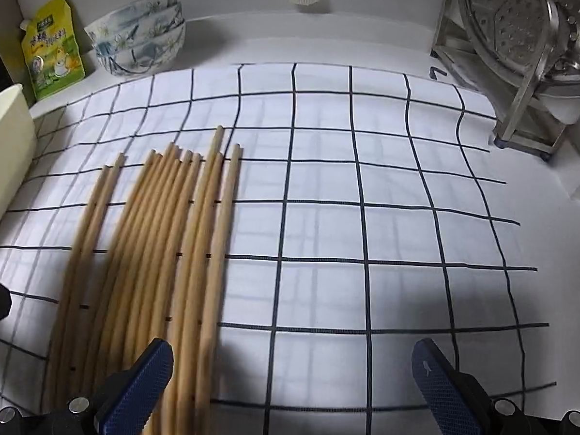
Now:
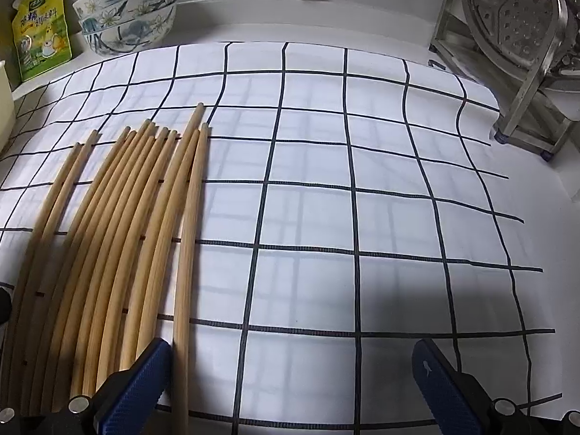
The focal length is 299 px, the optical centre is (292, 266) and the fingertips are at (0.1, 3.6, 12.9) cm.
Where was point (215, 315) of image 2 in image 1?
[247, 319]
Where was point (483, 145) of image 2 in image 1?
[482, 151]
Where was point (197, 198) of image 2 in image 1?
[225, 217]
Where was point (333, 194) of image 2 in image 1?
[345, 209]
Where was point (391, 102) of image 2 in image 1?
[395, 117]
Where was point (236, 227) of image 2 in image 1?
[261, 243]
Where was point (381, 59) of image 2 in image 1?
[384, 75]
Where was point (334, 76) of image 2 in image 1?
[341, 95]
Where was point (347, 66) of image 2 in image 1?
[352, 84]
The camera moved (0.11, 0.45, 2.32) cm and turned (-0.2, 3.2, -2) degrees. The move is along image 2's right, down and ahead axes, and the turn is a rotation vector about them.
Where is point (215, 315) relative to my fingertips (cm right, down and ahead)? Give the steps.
Same point in image 1: (247, 319)
Lens distortion: too large to triangulate
Estimated depth ≈ 12.3 cm
Right of the camera ≈ -3.3 cm
Down from the camera ≈ 2.1 cm
From the fingertips = (right, down, depth) - fingertips = (-3.3, 2.1, 12.3) - (0.1, 3.6, 12.9) = (-3.4, -1.5, -0.6) cm
Would closing now pinch that exact spot? maybe
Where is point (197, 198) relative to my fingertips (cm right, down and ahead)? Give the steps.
Same point in image 1: (225, 217)
Lens distortion: too large to triangulate
Estimated depth ≈ 14.9 cm
Right of the camera ≈ -5.0 cm
Down from the camera ≈ -3.6 cm
From the fingertips = (right, down, depth) - fingertips = (-5.0, -3.6, 14.9) - (0.1, 3.6, 12.9) = (-5.1, -7.2, 2.0) cm
Would closing now pinch that exact spot? no
